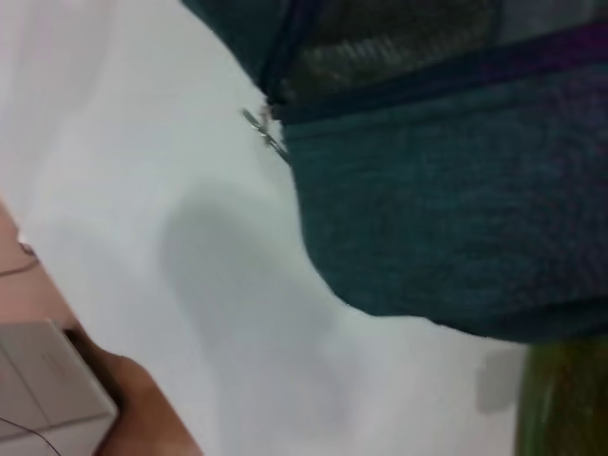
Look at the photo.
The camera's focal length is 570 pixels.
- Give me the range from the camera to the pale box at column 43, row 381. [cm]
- About 132.1 centimeters.
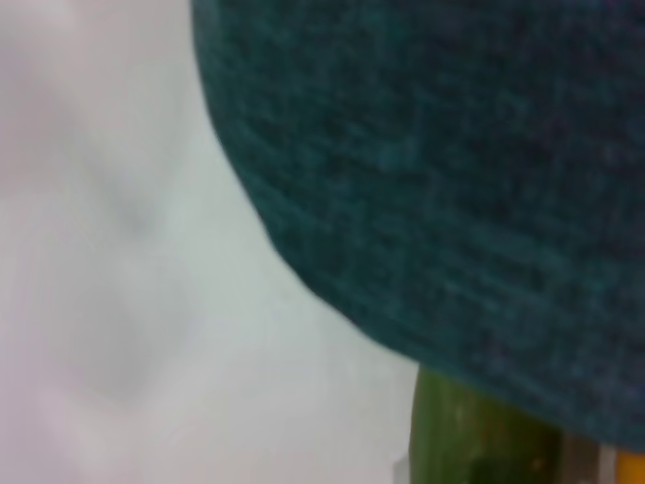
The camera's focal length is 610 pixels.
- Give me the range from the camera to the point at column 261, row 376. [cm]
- About 25.3 centimeters.
